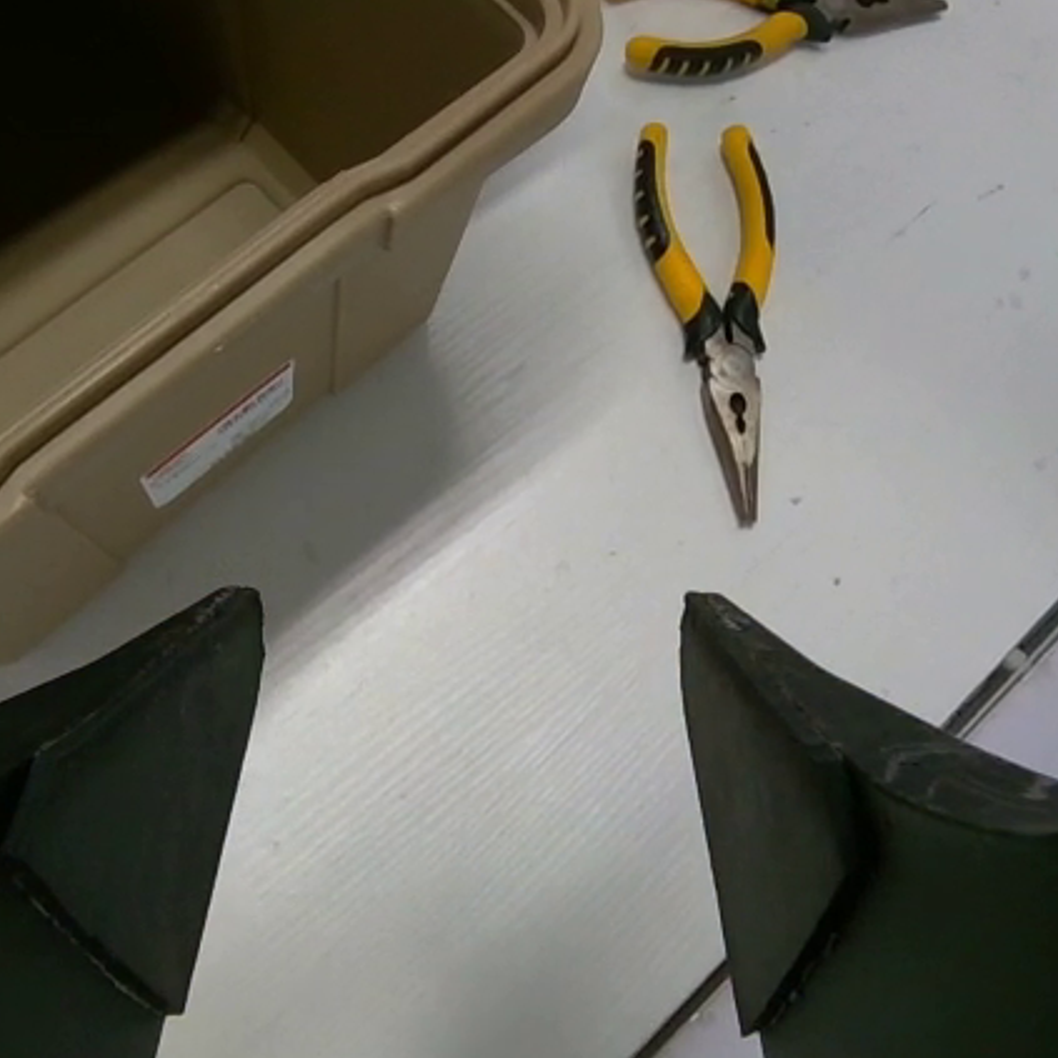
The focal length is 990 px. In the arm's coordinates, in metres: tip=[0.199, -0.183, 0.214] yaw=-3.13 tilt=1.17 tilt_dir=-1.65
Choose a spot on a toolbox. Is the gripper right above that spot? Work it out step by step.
Toolbox: at (101, 178)
Spot straight below the gripper: (375, 706)
Gap right in the image ≈ -0.110 m
Gap up in the image ≈ 0.189 m
Image right, in the arm's axes = (cos(yaw), sin(yaw)) = (cos(-3.13), sin(-3.13)) = (-1.000, -0.012)
Image up, in the arm's axes = (-sin(yaw), cos(yaw)) = (0.012, -1.000)
Move = gap right × image right + gap up × image up = -0.110 × (-1.000, -0.012) + 0.189 × (0.012, -1.000) = (0.112, -0.188) m
Target = tip + move = (0.199, -0.183) + (0.112, -0.188) = (0.311, -0.371) m
Distance to move = √(0.112² + (-0.188)²) = 0.219 m
Lined up (within 0.02 m)? 0.219 ≥ 0.02, so no
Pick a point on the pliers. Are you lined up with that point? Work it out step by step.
Pliers: at (811, 11)
Spot straight below the gripper: (375, 706)
Gap right in the image ≈ 0.175 m
Gap up in the image ≈ 0.298 m
Image right, in the arm's axes = (cos(yaw), sin(yaw)) = (cos(-3.13), sin(-3.13)) = (-1.000, -0.012)
Image up, in the arm's axes = (-sin(yaw), cos(yaw)) = (0.012, -1.000)
Move = gap right × image right + gap up × image up = 0.175 × (-1.000, -0.012) + 0.298 × (0.012, -1.000) = (-0.171, -0.300) m
Target = tip + move = (0.199, -0.183) + (-0.171, -0.300) = (0.028, -0.483) m
Distance to move = √((-0.171)² + (-0.300)²) = 0.345 m
Lined up (within 0.02 m)? 0.345 ≥ 0.02, so no
